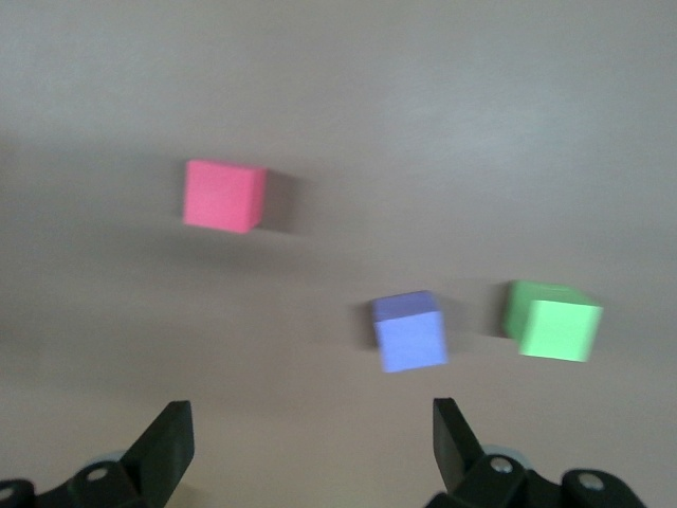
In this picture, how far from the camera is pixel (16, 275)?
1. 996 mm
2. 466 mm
2
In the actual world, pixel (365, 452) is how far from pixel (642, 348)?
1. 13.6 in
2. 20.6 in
1
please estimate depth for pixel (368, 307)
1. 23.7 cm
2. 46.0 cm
2
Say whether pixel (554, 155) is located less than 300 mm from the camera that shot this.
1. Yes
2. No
2
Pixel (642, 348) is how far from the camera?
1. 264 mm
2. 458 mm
2
